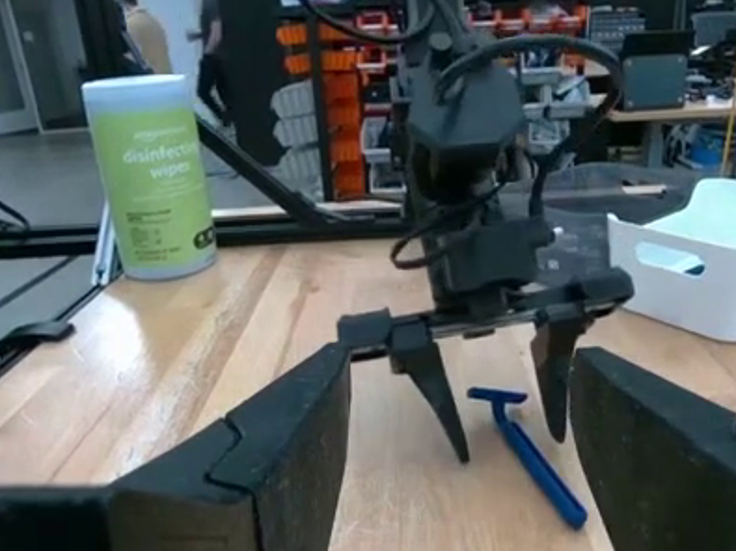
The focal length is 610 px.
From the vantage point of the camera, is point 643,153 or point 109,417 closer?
point 109,417

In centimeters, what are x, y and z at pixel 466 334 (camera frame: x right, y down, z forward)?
(6.3, 3.7, 38.5)

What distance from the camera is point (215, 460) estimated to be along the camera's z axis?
0.066 m

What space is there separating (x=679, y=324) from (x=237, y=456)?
495 millimetres

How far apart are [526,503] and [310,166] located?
2680 mm

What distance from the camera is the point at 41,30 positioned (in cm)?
500.0

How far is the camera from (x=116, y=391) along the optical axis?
0.466 m

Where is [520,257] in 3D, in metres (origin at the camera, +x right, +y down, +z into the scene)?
(0.083, -0.010, 0.324)

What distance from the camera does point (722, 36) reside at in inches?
104.14

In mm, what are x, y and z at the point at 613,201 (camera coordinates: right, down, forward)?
(258, -77, 619)

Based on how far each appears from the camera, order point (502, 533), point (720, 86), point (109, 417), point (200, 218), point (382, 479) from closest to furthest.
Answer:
point (502, 533), point (382, 479), point (109, 417), point (200, 218), point (720, 86)

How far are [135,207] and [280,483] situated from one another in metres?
0.619

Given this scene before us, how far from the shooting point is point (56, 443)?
41.2cm

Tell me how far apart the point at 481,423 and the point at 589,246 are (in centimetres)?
23.5

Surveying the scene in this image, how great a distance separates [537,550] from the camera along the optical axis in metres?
0.295

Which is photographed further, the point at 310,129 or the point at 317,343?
the point at 310,129

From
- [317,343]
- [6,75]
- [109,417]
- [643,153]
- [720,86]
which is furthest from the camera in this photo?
[6,75]

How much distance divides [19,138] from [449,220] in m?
6.060

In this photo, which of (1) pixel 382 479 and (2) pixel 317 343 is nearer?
(1) pixel 382 479

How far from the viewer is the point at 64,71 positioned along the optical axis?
16.867ft

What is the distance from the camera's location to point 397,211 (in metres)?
0.782

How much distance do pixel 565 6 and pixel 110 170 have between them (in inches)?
86.69

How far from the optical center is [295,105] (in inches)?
110.75
